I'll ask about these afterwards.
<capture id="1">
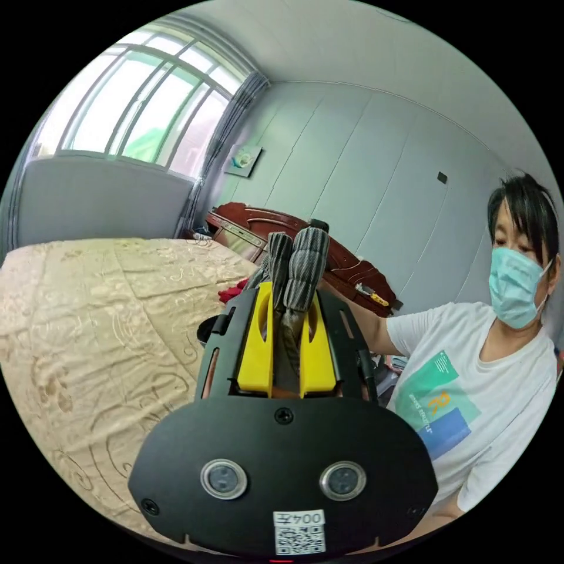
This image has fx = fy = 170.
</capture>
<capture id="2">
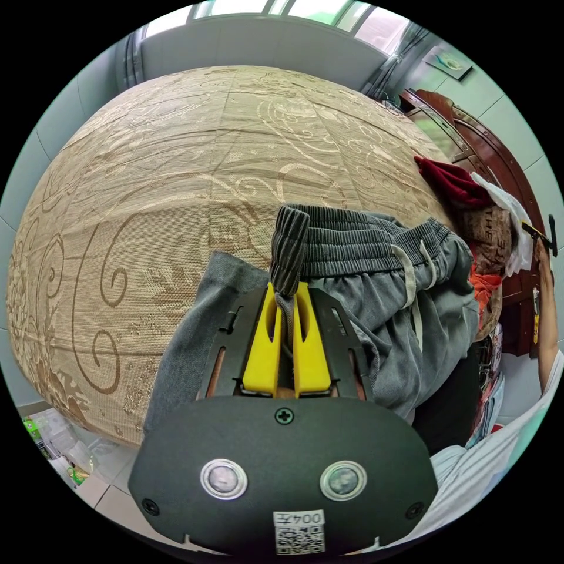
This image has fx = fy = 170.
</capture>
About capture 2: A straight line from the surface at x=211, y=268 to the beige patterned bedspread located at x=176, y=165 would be 0.21 metres long.
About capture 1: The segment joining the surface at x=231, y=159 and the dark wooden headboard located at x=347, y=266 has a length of 2.21 metres.
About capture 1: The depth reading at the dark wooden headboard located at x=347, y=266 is 1.50 metres.
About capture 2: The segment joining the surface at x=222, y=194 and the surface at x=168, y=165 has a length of 0.13 metres.
